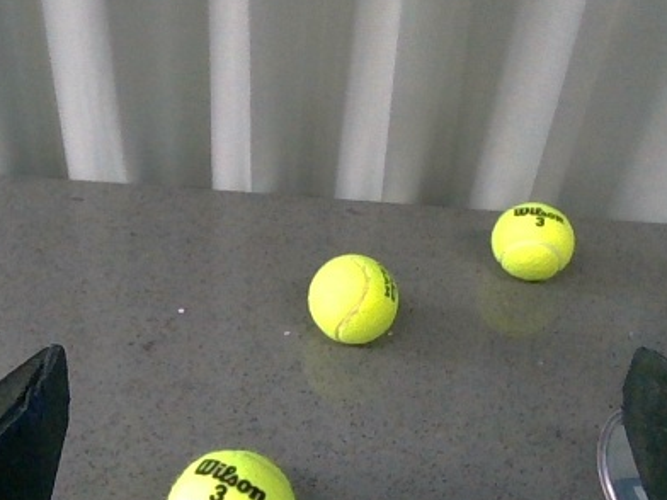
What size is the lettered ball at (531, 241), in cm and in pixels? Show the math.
Actual size ~ 6.7 cm
Endpoints: (492, 241), (574, 241)
Apparent size = 574 - 492 = 82 px
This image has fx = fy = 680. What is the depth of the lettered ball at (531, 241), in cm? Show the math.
Depth = focal length * actual size / apparent size = 680 * 6.7 / 82 = 55.6 cm
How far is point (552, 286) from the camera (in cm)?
60.0
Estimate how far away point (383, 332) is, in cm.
50.4
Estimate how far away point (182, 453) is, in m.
0.418
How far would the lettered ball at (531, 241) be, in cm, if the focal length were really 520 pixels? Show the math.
Depth = focal length * actual size / apparent size = 520 * 6.7 / 82 = 42.5 cm
